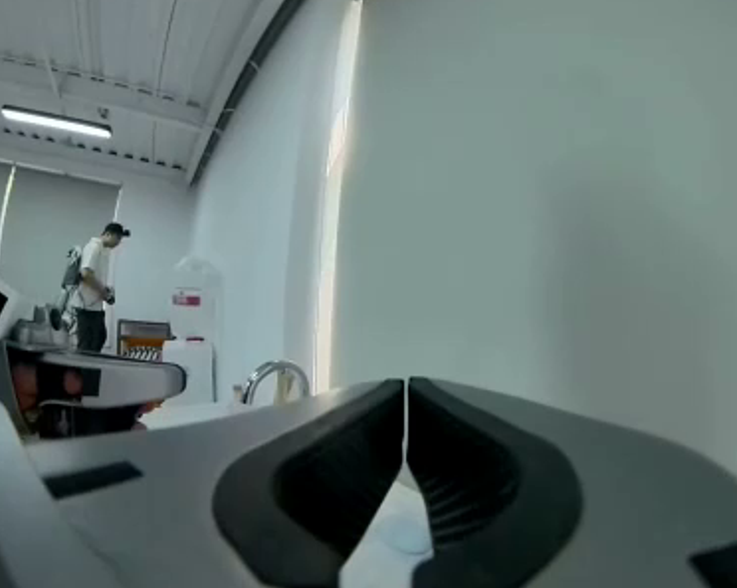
How far from the camera would you say pixel <377, 78> is?
=> 86.4 cm.
ok so pixel <359, 373> and pixel <531, 181>, which one is further away from the camera in this shot
=> Pixel <359, 373>.
Give the depth of pixel <405, 60> relative to the camera.
=> 76.0 cm.
Say the depth of pixel <205, 54>.
=> 172.1 cm.
Camera-to-pixel <216, 62> range?
=> 182.1 cm.
